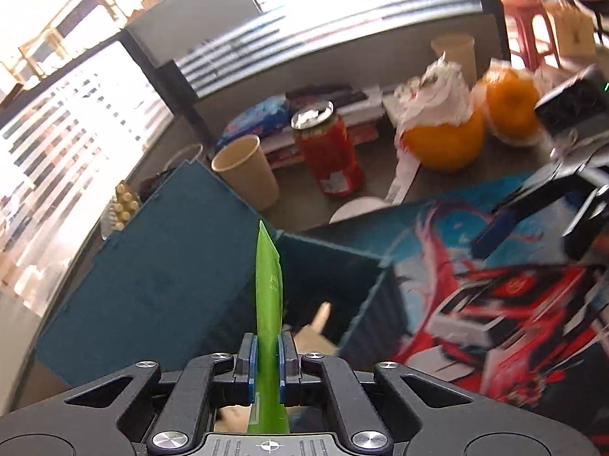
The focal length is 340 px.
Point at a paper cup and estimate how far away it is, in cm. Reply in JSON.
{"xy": [246, 171], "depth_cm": 45.7}
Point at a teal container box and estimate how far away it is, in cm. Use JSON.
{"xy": [179, 272], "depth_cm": 26.5}
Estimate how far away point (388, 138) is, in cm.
48.1
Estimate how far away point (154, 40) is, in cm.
53.8
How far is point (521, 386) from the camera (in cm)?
20.6
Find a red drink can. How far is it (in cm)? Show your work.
Position in the image: (328, 153)
Endpoints: (303, 161), (352, 140)
Size in the image = √((352 - 303)² + (161 - 140)²) = 53 px
Real size ≈ 6.6 cm
Distance = focal length × real size / size in the image = 340 × 6.6 / 53 = 42.3 cm
